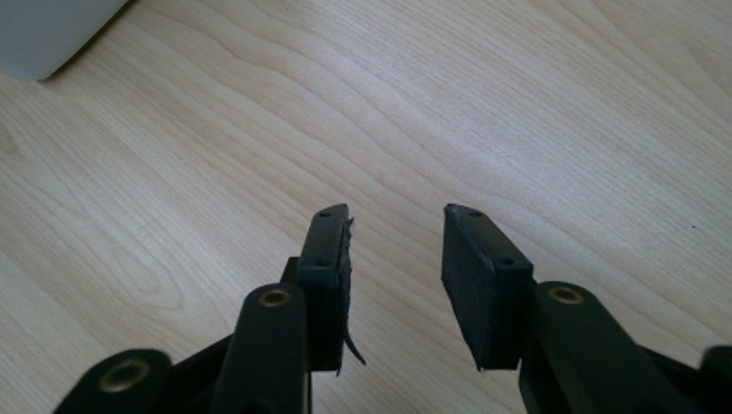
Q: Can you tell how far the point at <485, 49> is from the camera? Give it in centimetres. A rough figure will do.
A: 18 cm.
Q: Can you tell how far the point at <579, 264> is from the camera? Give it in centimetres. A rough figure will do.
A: 16 cm.
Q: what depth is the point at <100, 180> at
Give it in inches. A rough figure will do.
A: 7 in.
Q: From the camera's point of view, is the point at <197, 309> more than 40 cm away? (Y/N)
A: N.
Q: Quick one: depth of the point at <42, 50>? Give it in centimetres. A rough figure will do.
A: 18 cm.
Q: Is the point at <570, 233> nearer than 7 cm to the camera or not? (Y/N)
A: N.
